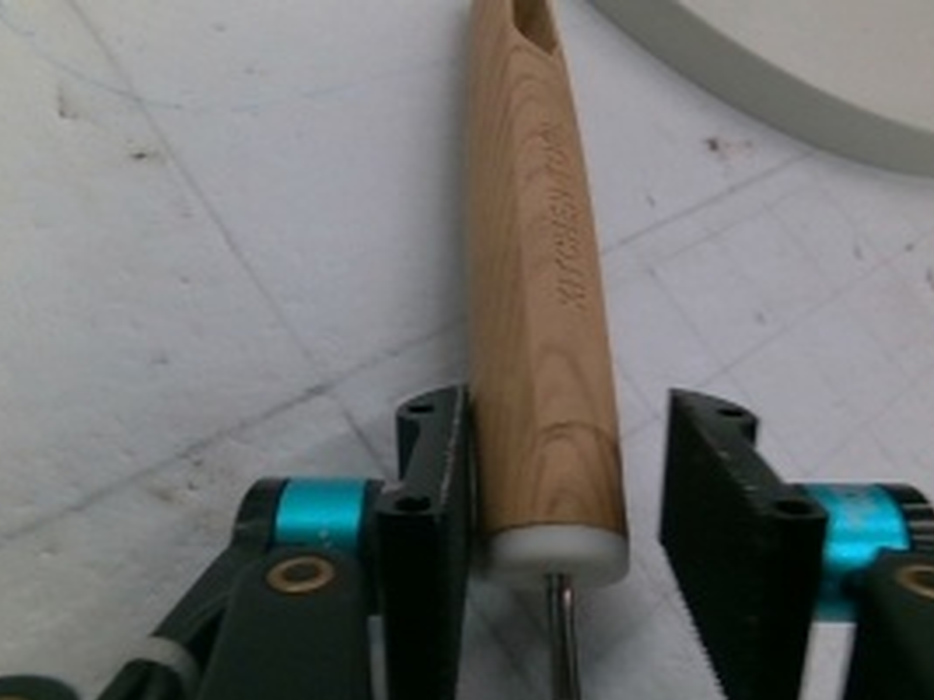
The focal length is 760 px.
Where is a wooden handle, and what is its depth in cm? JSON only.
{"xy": [540, 341], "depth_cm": 9.3}
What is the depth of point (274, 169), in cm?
12.7
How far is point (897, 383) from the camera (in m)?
0.155
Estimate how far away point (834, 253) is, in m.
0.166
